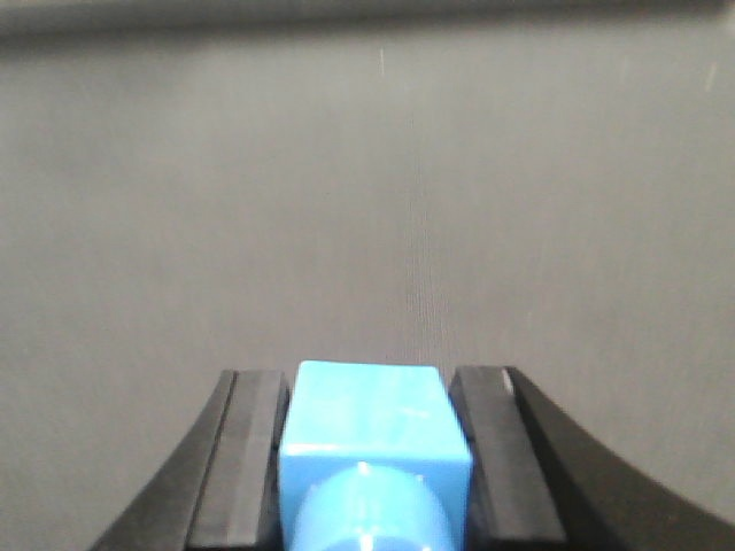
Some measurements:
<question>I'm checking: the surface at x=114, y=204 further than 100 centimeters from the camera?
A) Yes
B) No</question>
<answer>B) No</answer>
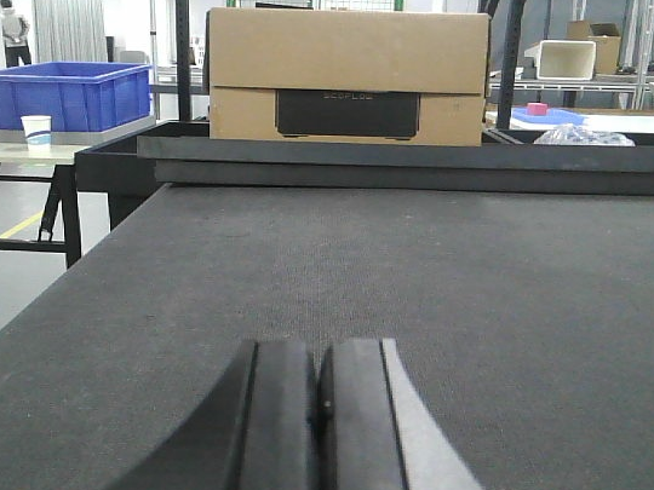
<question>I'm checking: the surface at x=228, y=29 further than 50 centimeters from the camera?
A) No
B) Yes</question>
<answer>B) Yes</answer>
